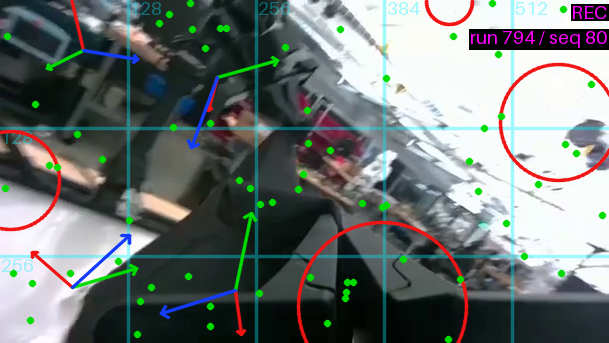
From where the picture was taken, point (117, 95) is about 2.646 m away.
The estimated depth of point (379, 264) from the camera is 0.070 m.
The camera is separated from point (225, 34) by 0.436 m.
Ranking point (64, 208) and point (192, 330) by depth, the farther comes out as point (64, 208).
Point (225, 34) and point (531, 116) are 4.824 m apart.
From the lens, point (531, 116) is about 4.077 m away.
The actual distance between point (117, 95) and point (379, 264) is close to 3.119 m.
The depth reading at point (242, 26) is 0.426 m.
